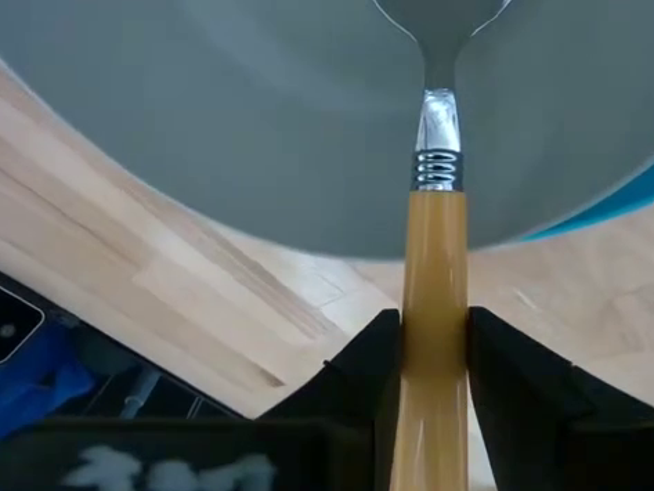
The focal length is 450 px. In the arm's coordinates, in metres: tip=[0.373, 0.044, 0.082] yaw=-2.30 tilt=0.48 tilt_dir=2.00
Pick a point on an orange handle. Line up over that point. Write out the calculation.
Orange handle: pixel (429, 475)
Where the gripper would land: (433, 326)
Error right in the image ≈ 0.005 m
Error up in the image ≈ -0.007 m
Image right, in the arm's axes = (cos(yaw), sin(yaw)) = (cos(-2.30), sin(-2.30)) = (-0.666, -0.746)
Image up, in the arm's axes = (-sin(yaw), cos(yaw)) = (0.746, -0.666)
Move = error right × image right + error up × image up = 0.005 × (-0.666, -0.746) + (-0.007) × (0.746, -0.666) = (-0.009, 0.001) m
Goal = tip + move = (0.373, 0.044) + (-0.009, 0.001) = (0.364, 0.045) m
Length of the move = √((-0.009)² + 0.001²) = 0.009 m
Lined up already (within 0.02 m)? 0.009 < 0.02, so yes
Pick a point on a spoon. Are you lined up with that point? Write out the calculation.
Spoon: pixel (440, 21)
Where the gripper would land: (433, 326)
Error right in the image ≈ -0.011 m
Error up in the image ≈ 0.047 m
Image right, in the arm's axes = (cos(yaw), sin(yaw)) = (cos(-2.30), sin(-2.30)) = (-0.666, -0.746)
Image up, in the arm's axes = (-sin(yaw), cos(yaw)) = (0.746, -0.666)
Move = error right × image right + error up × image up = -0.011 × (-0.666, -0.746) + 0.047 × (0.746, -0.666) = (0.042, -0.023) m
Goal = tip + move = (0.373, 0.044) + (0.042, -0.023) = (0.415, 0.021) m
Length of the move = √(0.042² + (-0.023)²) = 0.048 m
Lined up (within 0.02 m)? 0.048 ≥ 0.02, so no
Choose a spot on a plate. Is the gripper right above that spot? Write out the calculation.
Plate: pixel (244, 96)
Where the gripper would land: (433, 326)
Error right in the image ≈ -0.068 m
Error up in the image ≈ 0.026 m
Image right, in the arm's axes = (cos(yaw), sin(yaw)) = (cos(-2.30), sin(-2.30)) = (-0.666, -0.746)
Image up, in the arm's axes = (-sin(yaw), cos(yaw)) = (0.746, -0.666)
Move = error right × image right + error up × image up = -0.068 × (-0.666, -0.746) + 0.026 × (0.746, -0.666) = (0.065, 0.033) m
Goal = tip + move = (0.373, 0.044) + (0.065, 0.033) = (0.438, 0.077) m
Length of the move = √(0.065² + 0.033²) = 0.073 m
Lined up (within 0.02 m)? 0.073 ≥ 0.02, so no
